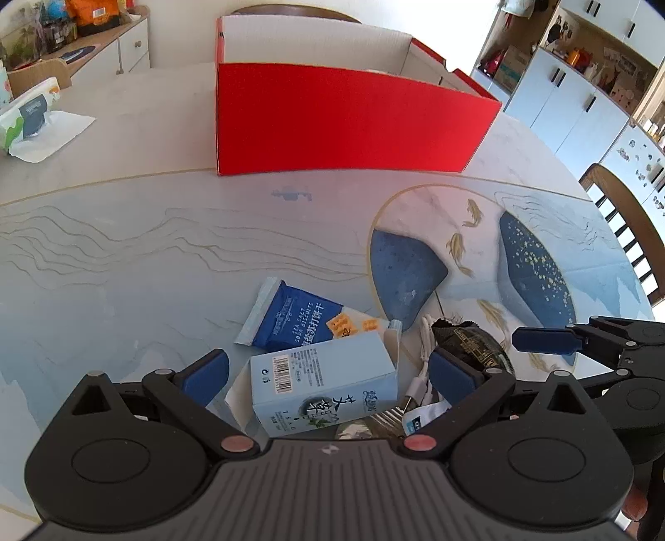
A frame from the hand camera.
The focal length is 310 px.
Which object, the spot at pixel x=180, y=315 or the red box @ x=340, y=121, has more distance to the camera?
It would be the red box @ x=340, y=121.
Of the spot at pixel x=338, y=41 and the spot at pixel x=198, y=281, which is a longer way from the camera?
My answer is the spot at pixel x=338, y=41.
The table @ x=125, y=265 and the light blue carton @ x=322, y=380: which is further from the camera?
It's the table.
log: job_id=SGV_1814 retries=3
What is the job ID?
SGV_1814
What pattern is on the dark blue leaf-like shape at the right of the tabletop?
It is speckled with small gold dots.
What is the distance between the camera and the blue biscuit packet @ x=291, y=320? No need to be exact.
Roughly 18 centimetres from the viewpoint.
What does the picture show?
A black two-jawed gripper reaches toward a small pile of packets and other items on a patterned table, with a red box behind them.
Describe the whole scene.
A table with a blue and white marbled design holds a small pile of packets, a white cable and a fork near a black gripper. An open red box with a white inside stands toward the back. Behind the table are wooden chairs, white cabinets and cluttered shelves.
